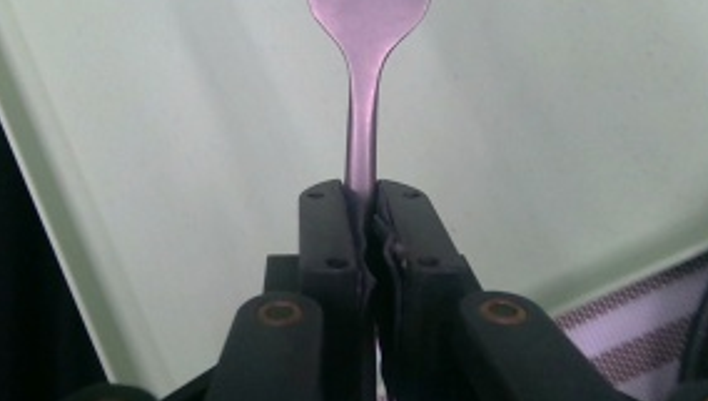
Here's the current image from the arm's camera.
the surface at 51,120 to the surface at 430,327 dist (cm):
19.0
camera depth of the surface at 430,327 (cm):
7.7
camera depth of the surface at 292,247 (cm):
19.8
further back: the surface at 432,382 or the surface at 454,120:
surface at 454,120
